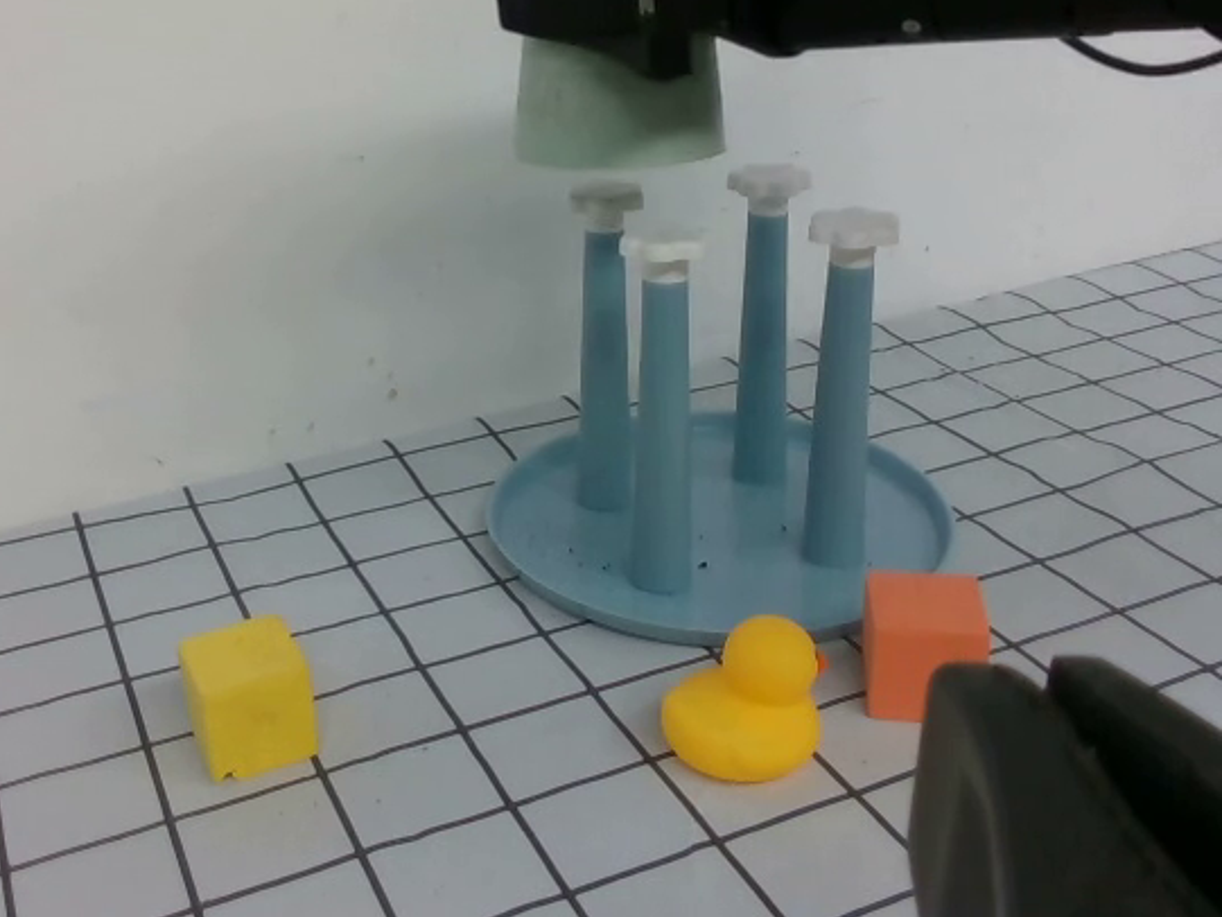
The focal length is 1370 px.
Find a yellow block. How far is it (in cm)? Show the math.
Location: (245, 669)
Endpoints: (230, 627), (271, 768)
Apparent size = √((271 - 230)² + (768 - 627)²) = 147 px
True size ≈ 4.6 cm
Depth = focal length × true size / apparent size = 1370 × 4.6 / 147 = 42.9 cm
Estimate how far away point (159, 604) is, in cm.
52.8
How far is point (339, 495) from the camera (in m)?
0.609
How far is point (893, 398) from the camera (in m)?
0.685
